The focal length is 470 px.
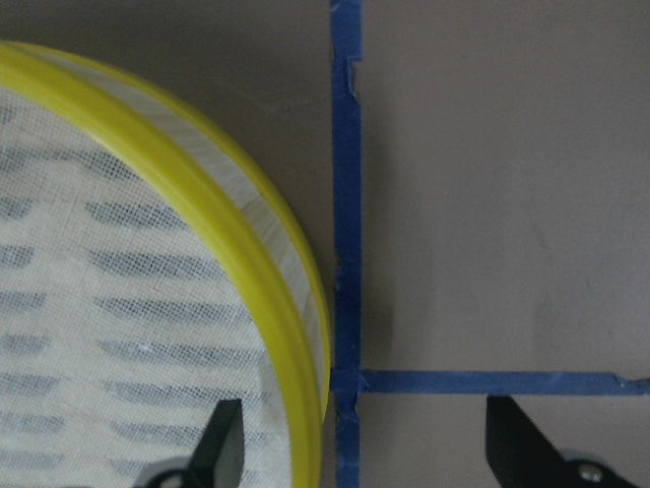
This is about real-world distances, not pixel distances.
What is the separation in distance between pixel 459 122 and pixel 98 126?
0.362 ft

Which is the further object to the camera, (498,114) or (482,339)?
(482,339)

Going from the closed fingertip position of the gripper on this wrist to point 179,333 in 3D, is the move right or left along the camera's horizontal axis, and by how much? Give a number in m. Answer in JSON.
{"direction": "left", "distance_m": 0.062}

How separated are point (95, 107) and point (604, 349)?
0.608 ft

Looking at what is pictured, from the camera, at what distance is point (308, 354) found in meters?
0.122

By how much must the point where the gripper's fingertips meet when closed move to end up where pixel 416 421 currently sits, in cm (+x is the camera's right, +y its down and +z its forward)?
(2.4, 1.2, 2.9)

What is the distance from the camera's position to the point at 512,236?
167 mm

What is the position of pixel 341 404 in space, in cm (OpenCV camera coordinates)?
(0.4, 6.5, 18.7)

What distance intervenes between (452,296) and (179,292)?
0.318 ft

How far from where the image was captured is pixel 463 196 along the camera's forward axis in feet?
0.539

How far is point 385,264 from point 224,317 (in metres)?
0.060

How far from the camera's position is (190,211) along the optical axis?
0.349ft

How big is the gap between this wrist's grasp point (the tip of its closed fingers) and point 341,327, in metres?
0.034

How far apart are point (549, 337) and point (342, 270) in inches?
3.23

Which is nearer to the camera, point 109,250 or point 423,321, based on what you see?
point 109,250

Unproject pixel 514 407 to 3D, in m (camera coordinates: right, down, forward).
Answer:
(0.054, 0.049, 0.138)

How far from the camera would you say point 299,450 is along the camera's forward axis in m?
0.122

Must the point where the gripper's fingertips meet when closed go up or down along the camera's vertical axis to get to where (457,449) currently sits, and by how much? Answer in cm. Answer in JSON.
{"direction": "down", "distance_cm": 2.5}

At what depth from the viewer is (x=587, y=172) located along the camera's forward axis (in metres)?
0.160

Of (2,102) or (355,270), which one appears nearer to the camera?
(2,102)

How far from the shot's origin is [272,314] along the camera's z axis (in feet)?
0.370

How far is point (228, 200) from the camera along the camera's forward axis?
113 millimetres

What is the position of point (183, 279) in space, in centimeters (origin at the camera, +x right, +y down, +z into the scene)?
(-4.8, 1.2, 15.2)

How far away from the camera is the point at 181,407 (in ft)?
0.540
